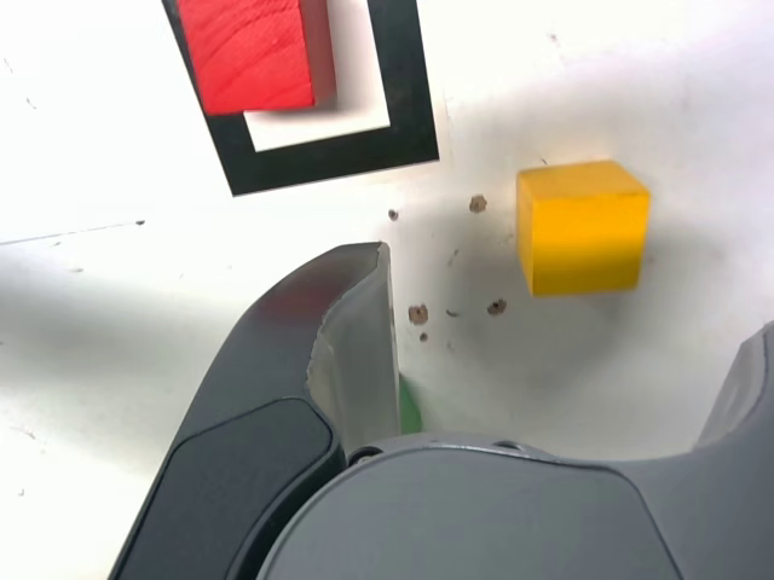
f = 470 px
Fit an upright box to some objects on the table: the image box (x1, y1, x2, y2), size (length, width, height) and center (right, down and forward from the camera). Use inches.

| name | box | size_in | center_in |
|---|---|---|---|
| yellow cube | [516, 161, 649, 296] | [1.6, 1.6, 1.7] | [2.9, -1.1, 7.5] |

